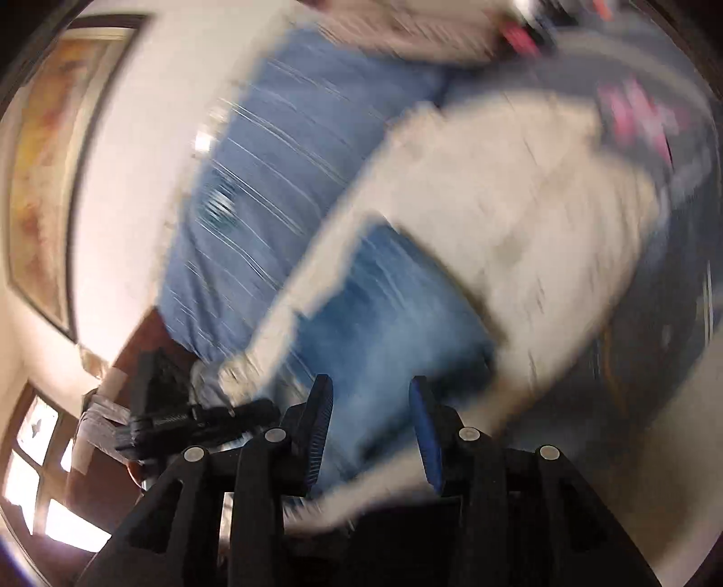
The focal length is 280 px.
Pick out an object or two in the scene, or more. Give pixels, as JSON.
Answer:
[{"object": "cream cover", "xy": [519, 203]}, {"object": "jeans", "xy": [384, 325]}]

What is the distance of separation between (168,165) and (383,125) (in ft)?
2.523

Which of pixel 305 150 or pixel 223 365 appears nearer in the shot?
pixel 305 150

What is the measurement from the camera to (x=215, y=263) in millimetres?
682

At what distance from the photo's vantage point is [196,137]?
26.79 inches

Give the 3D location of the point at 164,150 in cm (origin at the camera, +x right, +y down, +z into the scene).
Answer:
(-70.0, -54.9, 67.0)

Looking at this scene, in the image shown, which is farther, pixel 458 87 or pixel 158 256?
pixel 158 256

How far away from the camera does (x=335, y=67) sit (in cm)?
45.5

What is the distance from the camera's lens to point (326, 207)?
0.581 metres

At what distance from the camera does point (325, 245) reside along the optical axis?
59.1 centimetres

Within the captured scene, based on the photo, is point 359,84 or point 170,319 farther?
point 170,319

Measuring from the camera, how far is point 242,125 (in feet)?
1.783

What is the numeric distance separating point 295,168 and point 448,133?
1.163 ft

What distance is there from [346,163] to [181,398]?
1.727 ft

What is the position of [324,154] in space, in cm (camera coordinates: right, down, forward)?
(-8.7, -33.1, 53.8)

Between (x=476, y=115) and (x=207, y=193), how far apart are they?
663 mm

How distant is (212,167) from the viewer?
1.955 feet

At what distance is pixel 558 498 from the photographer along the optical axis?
5.0cm
